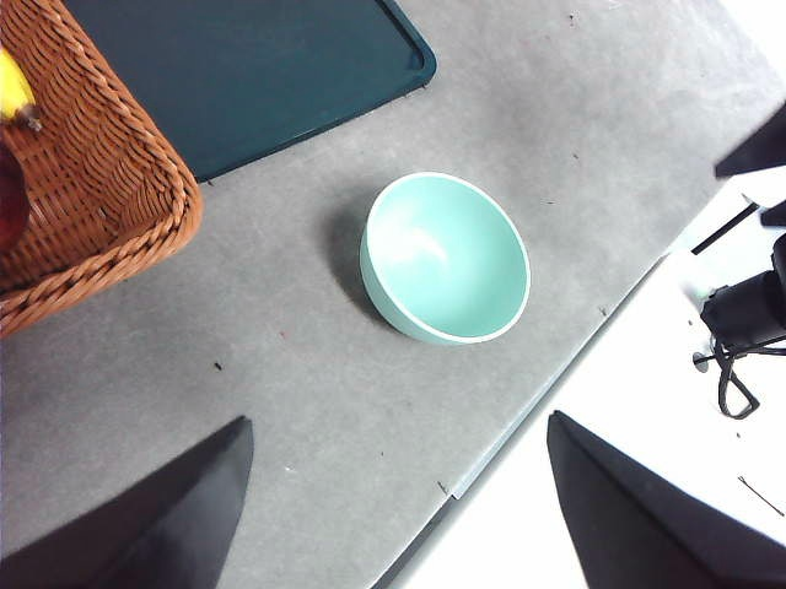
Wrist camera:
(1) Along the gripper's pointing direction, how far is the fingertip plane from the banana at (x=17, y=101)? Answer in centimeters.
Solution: About 19.5 centimeters.
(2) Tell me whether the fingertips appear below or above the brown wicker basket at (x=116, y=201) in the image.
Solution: Below.
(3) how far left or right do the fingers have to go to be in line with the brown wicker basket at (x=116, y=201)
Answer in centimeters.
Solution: 16.3 centimeters left.
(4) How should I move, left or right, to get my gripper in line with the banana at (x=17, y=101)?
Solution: Left.
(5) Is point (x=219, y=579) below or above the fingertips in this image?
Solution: Below.
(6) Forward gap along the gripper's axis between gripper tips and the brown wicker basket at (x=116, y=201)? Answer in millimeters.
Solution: About 210 millimeters.
